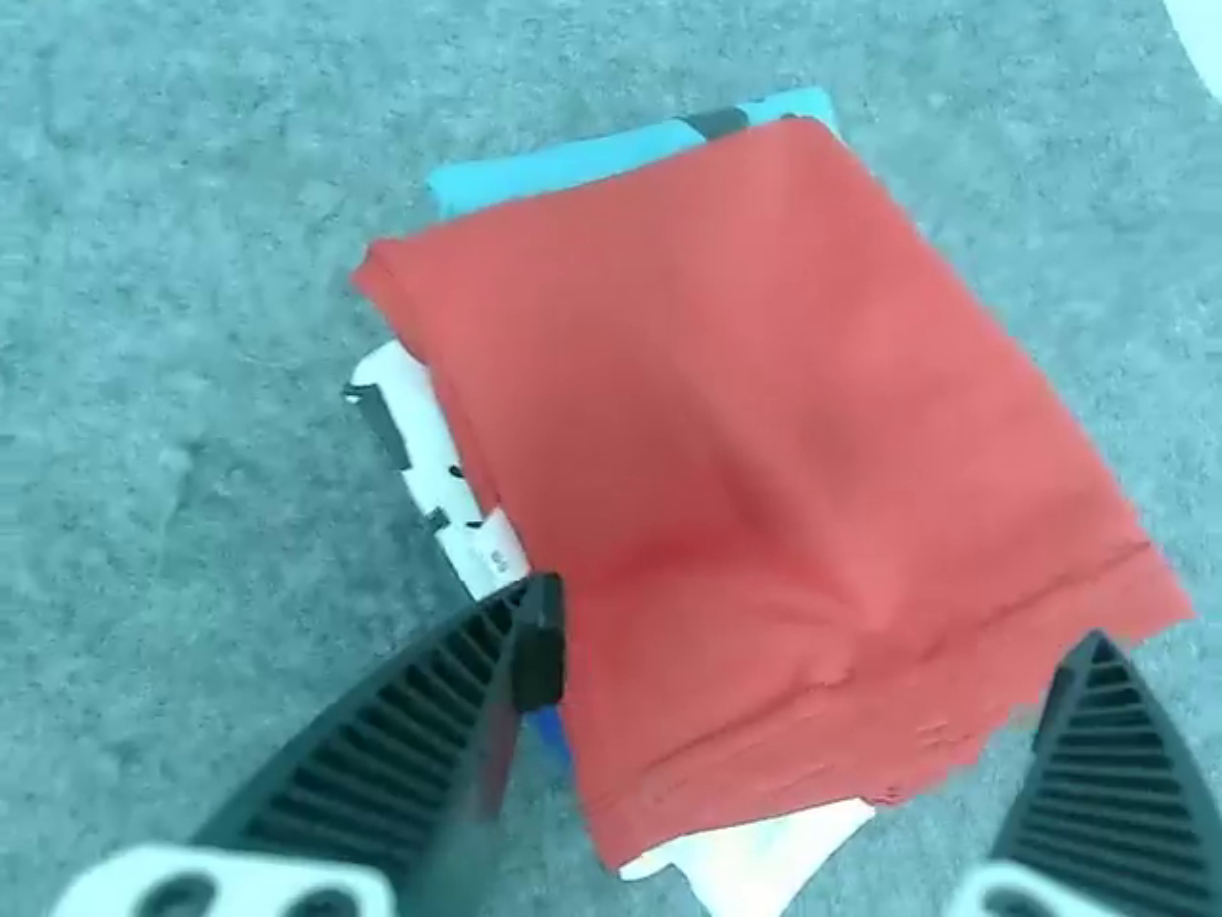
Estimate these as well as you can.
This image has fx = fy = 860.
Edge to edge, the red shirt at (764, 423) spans 13 centimetres.
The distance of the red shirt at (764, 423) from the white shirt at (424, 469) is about 8 centimetres.
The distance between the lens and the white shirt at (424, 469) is 21 centimetres.
